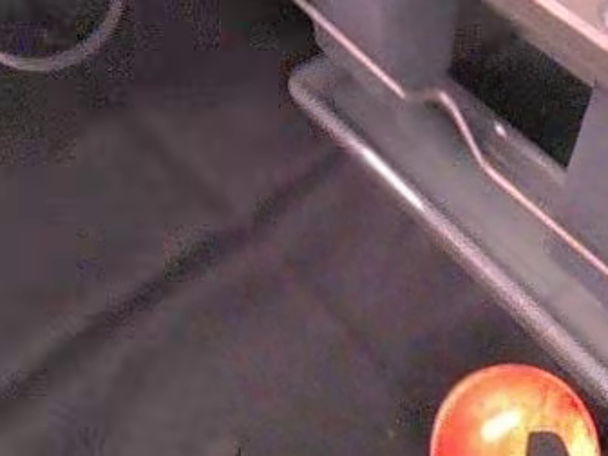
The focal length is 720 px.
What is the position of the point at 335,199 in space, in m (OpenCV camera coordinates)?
(0.016, -0.014, 0.348)

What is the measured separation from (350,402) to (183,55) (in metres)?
0.221

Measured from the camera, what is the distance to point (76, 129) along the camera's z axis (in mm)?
388

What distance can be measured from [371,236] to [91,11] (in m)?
0.233

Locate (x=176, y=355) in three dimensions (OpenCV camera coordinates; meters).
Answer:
(-0.056, 0.056, 0.319)

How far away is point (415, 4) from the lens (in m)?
0.283

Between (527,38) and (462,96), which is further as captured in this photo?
(527,38)

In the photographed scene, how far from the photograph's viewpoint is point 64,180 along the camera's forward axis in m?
0.372

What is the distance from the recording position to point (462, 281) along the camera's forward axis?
319mm

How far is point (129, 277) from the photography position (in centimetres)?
34.1

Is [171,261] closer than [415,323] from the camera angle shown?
No

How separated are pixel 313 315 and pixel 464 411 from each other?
82mm

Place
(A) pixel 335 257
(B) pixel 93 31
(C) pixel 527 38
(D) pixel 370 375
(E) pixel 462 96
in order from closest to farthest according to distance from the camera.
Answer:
(D) pixel 370 375
(A) pixel 335 257
(E) pixel 462 96
(C) pixel 527 38
(B) pixel 93 31

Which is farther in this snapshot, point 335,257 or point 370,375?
point 335,257

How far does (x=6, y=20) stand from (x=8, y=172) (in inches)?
4.58

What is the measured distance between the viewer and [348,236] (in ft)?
1.106

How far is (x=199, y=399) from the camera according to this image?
30.9cm

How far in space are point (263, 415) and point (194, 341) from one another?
4.6 cm

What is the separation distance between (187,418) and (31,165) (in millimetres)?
165

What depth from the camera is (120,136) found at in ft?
1.252

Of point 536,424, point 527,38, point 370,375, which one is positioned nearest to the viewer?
point 536,424

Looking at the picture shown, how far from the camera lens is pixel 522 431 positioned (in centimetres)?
27.2

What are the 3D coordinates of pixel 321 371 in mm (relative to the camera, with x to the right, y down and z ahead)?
(8, 61, 307)
